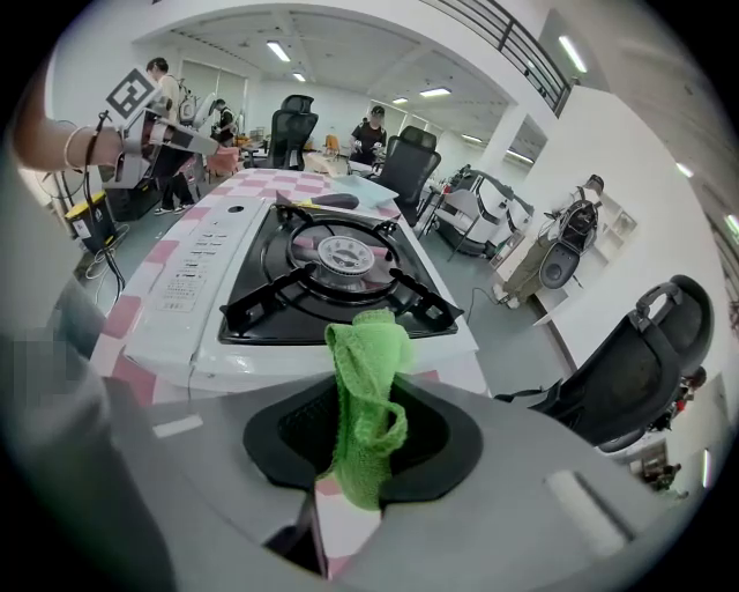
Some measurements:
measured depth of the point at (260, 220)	19.2 cm
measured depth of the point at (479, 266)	218.8 cm
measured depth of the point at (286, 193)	42.7 cm
